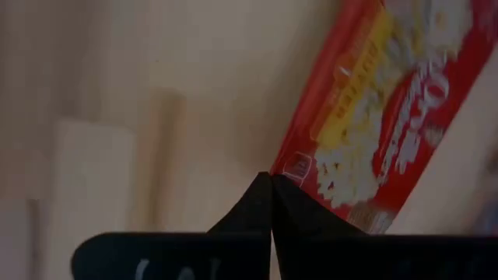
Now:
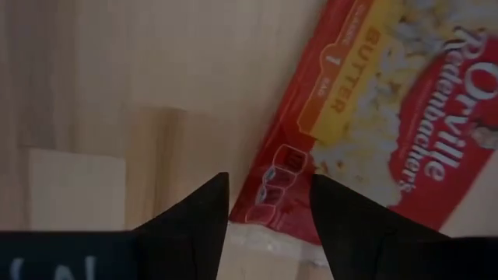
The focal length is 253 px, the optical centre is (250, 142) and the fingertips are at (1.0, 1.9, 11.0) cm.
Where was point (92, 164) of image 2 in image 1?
[107, 137]
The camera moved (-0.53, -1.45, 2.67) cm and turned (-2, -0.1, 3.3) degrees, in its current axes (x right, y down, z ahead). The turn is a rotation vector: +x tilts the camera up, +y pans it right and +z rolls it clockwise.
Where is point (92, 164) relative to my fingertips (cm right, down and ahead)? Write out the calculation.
Match in image 1: (107, 137)
Lens distortion: small
Corrected for the turn = (107, 137) rotated by (2, 0.1, -3.3) degrees = (107, 136)
Disparity in y = 136 - 164 = -28 px
Pixels from centre = 136 - 142 = -6 px
Depth = (focal length × move down - pixels from centre × move ahead) / disparity = (253 × (-1.45) - (-6) × 2.67) / (-28) = (-366.85 - (-16.02)) / (-28) = -350.83 / (-28) = 12.5 cm
Right of the camera = (x - centre x) × depth / focal length = (92 - 250) × 12.5 / 253 = -7.8 cm
Down from the camera = (y - centre y) × depth / focal length = (164 - 142) × 12.5 / 253 = 1.1 cm
Offset = (right, down, depth) - fingertips = (-7.8, 1.1, 12.5) - (1.0, 1.9, 11.0) = (-8.8, -0.8, 1.5) cm
Between the fingers? no
